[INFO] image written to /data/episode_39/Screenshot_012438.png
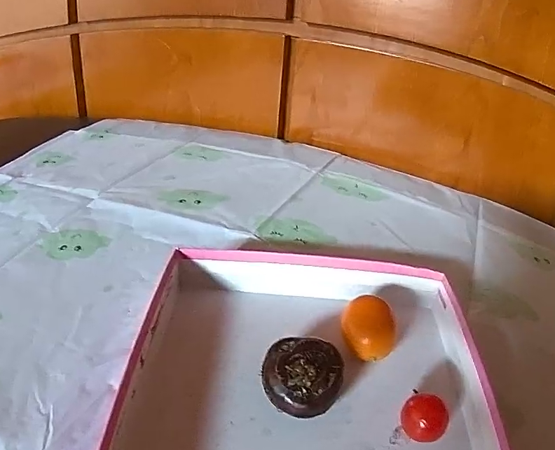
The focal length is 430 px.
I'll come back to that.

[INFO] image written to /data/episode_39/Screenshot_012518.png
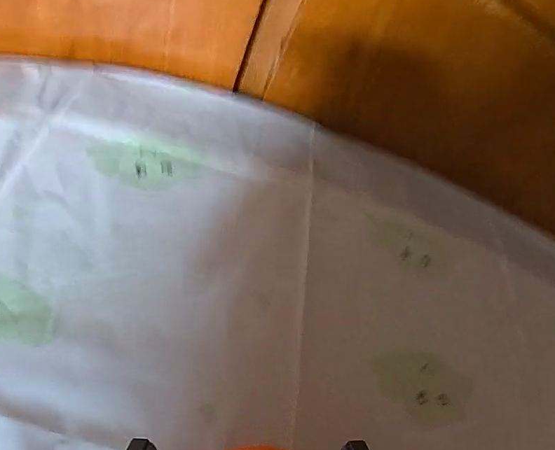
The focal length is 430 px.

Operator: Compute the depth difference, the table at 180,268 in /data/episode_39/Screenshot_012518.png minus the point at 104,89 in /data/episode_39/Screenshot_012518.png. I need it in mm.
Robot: approx. -77mm
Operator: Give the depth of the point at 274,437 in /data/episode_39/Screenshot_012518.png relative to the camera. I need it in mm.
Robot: approx. 153mm
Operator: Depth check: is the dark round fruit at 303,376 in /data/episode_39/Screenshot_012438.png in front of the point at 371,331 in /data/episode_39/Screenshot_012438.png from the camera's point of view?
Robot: yes
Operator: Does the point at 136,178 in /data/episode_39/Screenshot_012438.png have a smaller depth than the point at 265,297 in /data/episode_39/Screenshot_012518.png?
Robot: no
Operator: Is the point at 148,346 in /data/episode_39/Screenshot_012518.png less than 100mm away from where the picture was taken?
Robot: no
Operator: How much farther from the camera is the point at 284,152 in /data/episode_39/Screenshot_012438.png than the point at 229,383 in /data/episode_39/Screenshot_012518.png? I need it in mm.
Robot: 359mm
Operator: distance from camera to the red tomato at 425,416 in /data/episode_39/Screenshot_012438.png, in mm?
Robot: approx. 187mm
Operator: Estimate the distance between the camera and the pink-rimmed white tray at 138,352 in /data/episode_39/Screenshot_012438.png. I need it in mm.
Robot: approx. 203mm
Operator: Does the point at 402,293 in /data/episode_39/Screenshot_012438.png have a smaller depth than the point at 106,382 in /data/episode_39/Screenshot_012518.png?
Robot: no
